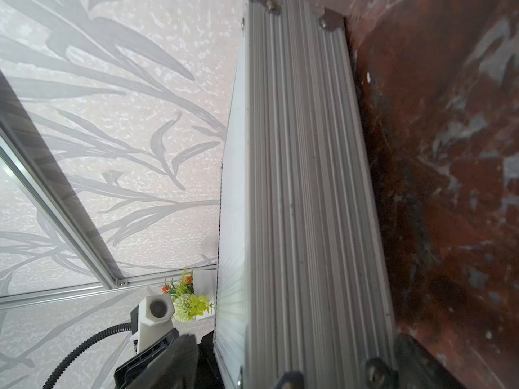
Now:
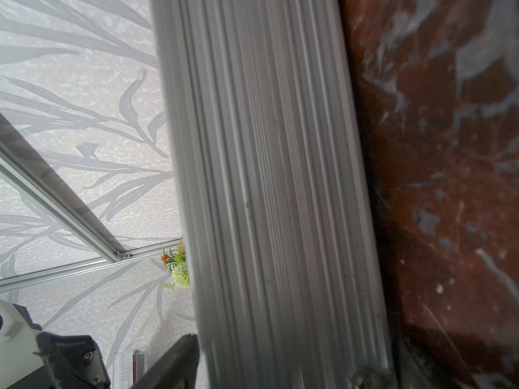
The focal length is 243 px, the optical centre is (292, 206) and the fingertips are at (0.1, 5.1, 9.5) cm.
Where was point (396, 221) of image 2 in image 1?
[445, 274]
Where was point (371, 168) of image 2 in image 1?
[421, 229]
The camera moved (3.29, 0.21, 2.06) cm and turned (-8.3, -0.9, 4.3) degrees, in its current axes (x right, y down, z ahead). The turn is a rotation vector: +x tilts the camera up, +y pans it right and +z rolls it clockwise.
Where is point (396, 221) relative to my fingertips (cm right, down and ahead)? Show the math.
Match in image 1: (445, 274)
Lens distortion: small
With the camera's turn undone = (445, 274) rotated by (8.3, 0.9, -4.3) degrees = (450, 226)
Shift in x = 450 - 396 = 54 px
Pixels from centre = 450 - 292 = 158 px
Depth = (focal length * move right - pixels from centre * move ahead) / shift = (243 * 3.29 - 158 * 2.06) / 54 = (799.47 - 325.48) / 54 = 473.99 / 54 = 8.8 cm
Right of the camera = (x - centre x) * depth / focal length = (396 - 292) * 8.8 / 243 = 3.8 cm
Down from the camera = (y - centre y) * depth / focal length = (221 - 206) * 8.8 / 243 = 0.5 cm
From the fingertips = (right, down, depth) - fingertips = (3.8, 0.5, 8.8) - (0.1, 5.1, 9.5) = (3.7, -4.6, -0.7) cm
Would the fingertips close on that exact spot? no
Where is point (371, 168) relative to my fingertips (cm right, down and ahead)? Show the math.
Match in image 1: (421, 229)
Lens distortion: small
With the camera's turn undone = (421, 229) rotated by (8.3, 0.9, -4.3) degrees = (426, 184)
Shift in x = 426 - 371 = 55 px
Pixels from centre = 426 - 292 = 134 px
Depth = (focal length * move right - pixels from centre * move ahead) / shift = (243 * 3.29 - 134 * 2.06) / 55 = (799.47 - 276.04) / 55 = 523.43 / 55 = 9.5 cm
Right of the camera = (x - centre x) * depth / focal length = (371 - 292) * 9.5 / 243 = 3.1 cm
Down from the camera = (y - centre y) * depth / focal length = (168 - 206) * 9.5 / 243 = -1.5 cm
From the fingertips = (right, down, depth) - fingertips = (3.1, -1.5, 9.5) - (0.1, 5.1, 9.5) = (3.0, -6.6, 0.0) cm
Would the fingertips close on that exact spot? no
